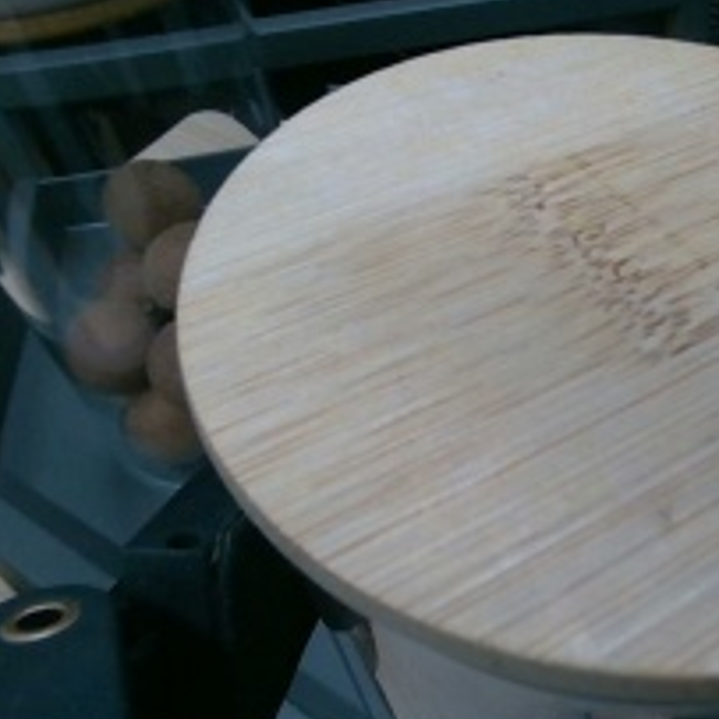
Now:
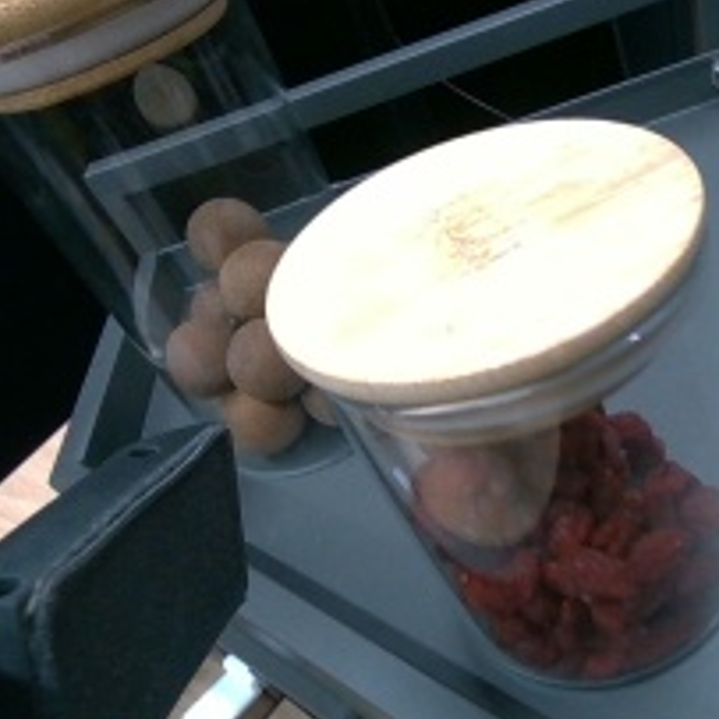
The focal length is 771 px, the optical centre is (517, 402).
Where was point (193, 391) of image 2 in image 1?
[90, 385]
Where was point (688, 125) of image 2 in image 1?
hidden
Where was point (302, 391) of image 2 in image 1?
hidden
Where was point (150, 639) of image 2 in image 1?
on the gripper
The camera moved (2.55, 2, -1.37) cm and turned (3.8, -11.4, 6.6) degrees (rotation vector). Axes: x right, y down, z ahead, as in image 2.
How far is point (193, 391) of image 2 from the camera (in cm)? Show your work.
In image 1: (90, 385)
Lens distortion: small
Without the rotation = (90, 385) rotated by (-3.8, 11.4, -6.6) degrees = (275, 472)
Parallax in x = 275 - 193 = 82 px
Pixels from centre = 275 - 517 = -242 px
Depth = (focal length * move right - pixels from centre * move ahead) / parallax = (771 * 2.55 - (-242) * (-1.37)) / 82 = (1966.05 - 331.54) / 82 = 1634.51 / 82 = 19.9 cm
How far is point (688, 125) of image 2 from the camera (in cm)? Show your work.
In image 1: hidden, so can't triangulate
Depth ≈ 29.2 cm
